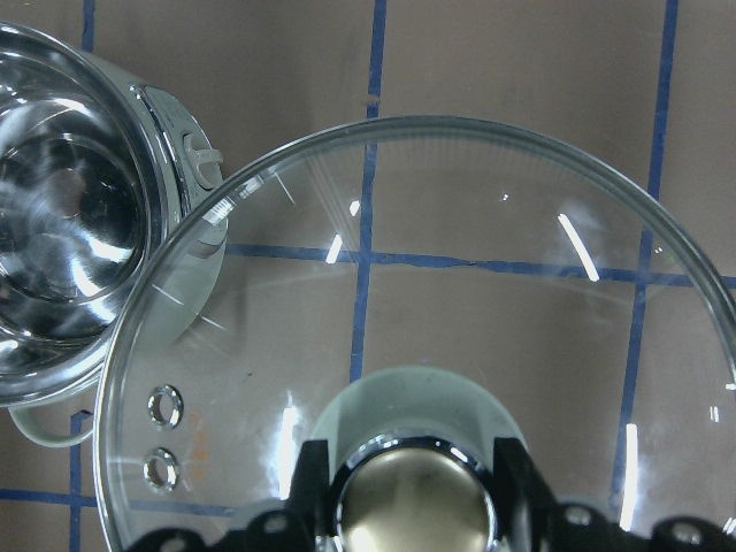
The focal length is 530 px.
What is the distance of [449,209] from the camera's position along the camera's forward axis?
445mm

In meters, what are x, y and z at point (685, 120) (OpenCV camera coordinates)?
(0.257, -0.127, 0.433)

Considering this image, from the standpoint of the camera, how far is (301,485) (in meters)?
0.125

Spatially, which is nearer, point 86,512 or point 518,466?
point 518,466

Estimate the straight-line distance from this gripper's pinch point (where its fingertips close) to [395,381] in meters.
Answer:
0.026

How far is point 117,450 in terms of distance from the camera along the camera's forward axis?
0.686 feet

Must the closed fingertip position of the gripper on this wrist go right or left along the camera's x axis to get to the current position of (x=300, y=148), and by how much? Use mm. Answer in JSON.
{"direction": "left", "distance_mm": 39}

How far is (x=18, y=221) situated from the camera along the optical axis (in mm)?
412

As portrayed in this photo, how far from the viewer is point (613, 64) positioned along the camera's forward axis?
0.432 m

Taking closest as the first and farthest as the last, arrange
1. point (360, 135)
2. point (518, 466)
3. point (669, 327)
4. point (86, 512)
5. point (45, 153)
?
point (518, 466)
point (360, 135)
point (45, 153)
point (669, 327)
point (86, 512)

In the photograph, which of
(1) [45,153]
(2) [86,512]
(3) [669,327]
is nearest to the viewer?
(1) [45,153]

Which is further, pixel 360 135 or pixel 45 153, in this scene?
pixel 45 153

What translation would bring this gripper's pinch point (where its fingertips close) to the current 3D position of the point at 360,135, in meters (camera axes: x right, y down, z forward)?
(-0.016, -0.112, 0.046)

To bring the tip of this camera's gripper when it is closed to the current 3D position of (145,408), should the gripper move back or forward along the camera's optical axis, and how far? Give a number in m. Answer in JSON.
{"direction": "forward", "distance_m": 0.065}

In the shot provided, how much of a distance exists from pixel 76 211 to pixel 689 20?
50.8 cm

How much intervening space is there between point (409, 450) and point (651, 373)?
0.389 meters

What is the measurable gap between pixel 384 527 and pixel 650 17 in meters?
0.456

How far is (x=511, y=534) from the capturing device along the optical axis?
13.4 centimetres

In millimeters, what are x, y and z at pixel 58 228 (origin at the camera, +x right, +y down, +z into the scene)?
(-242, -37, 413)

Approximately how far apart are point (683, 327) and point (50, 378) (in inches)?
18.83

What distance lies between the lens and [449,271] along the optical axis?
45.0cm

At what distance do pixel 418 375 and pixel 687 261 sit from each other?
114 millimetres

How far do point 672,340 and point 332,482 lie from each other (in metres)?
0.406

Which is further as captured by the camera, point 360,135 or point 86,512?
point 86,512

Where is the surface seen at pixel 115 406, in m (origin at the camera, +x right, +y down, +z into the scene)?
(-0.099, 0.051, 0.208)

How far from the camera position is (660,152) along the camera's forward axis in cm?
43.6

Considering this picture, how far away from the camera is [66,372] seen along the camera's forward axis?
33.6cm
